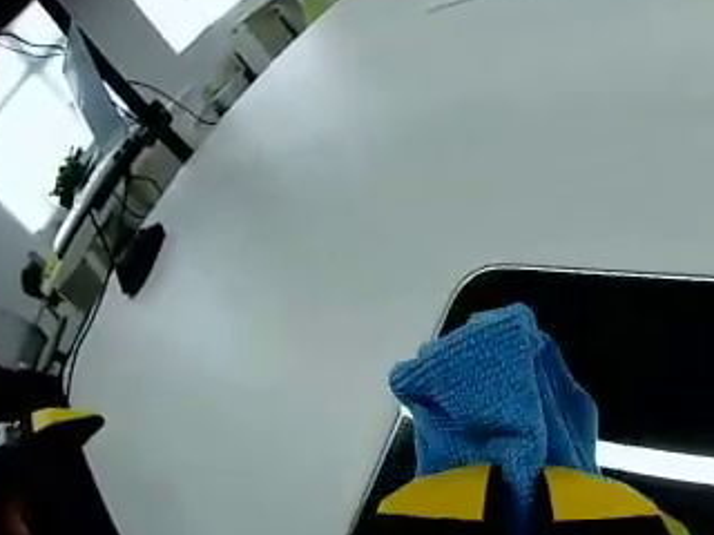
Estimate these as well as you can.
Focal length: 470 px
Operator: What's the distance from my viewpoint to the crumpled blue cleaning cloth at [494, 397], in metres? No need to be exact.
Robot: 0.11 metres
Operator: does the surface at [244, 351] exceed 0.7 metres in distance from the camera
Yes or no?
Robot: no
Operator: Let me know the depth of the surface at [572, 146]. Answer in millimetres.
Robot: 204 millimetres
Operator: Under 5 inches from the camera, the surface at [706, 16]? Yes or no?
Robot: no
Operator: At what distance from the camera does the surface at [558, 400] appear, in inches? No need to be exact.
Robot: 4 inches
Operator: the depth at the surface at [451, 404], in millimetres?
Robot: 116 millimetres
